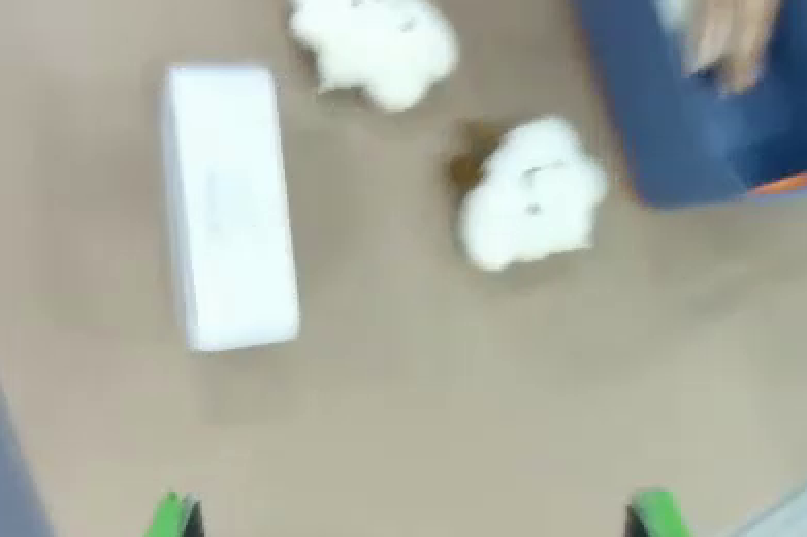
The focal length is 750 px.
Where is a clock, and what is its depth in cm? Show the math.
Pixel: (230, 205)
Opposite edges: (211, 64), (242, 347)
Size in pixels = sqrt((242 - 211)^2 + (347 - 64)^2) = 285 px
Actual size: about 13.4 cm
Distance = focal length * actual size / size in pixels = 750 * 13.4 / 285 = 35.3 cm
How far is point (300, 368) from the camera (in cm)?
41.5
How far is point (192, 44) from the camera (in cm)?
40.1
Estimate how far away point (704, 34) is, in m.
0.441
